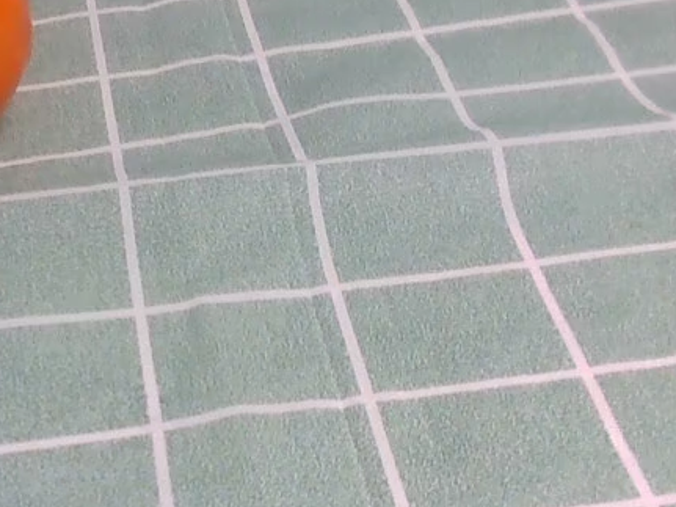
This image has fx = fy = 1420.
> I need to know which is nearer the camera, the spot at (x=13, y=462) or the spot at (x=146, y=168). Tell me briefly.
The spot at (x=13, y=462), I think.
> I need to know which is nearer the camera, the spot at (x=416, y=168) or the spot at (x=52, y=408). Tell me briefly.
The spot at (x=52, y=408), I think.
> I need to know which is nearer the camera, the spot at (x=14, y=385) or the spot at (x=665, y=14). Tell me briefly.
The spot at (x=14, y=385), I think.
> please estimate depth for the spot at (x=210, y=157)
Tell me briefly.
Roughly 16.3 in.
